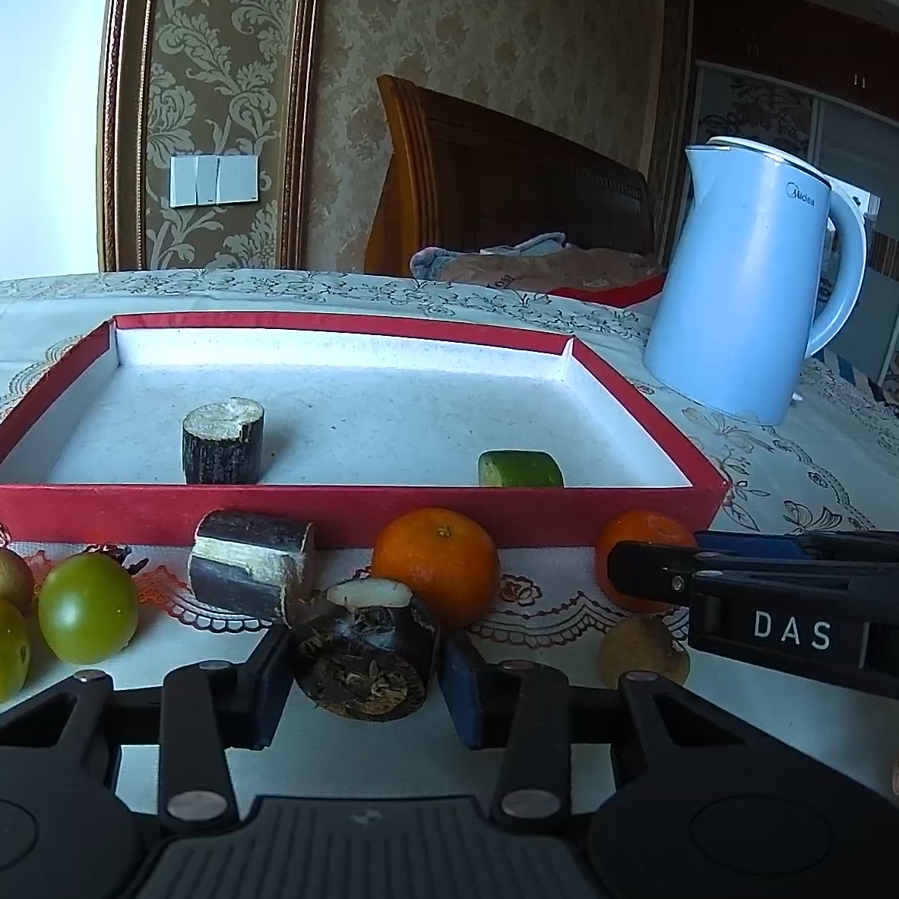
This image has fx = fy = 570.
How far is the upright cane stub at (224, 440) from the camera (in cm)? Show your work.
Real size ≈ 3.3 cm
Edges: (182, 440), (262, 440)
Apparent size = 262 − 182 = 80 px
Distance = focal length × real size ÷ apparent size = 570 × 3.3 ÷ 80 = 23.5 cm
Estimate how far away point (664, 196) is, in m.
2.44
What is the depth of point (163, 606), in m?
0.18
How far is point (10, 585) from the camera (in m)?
0.16
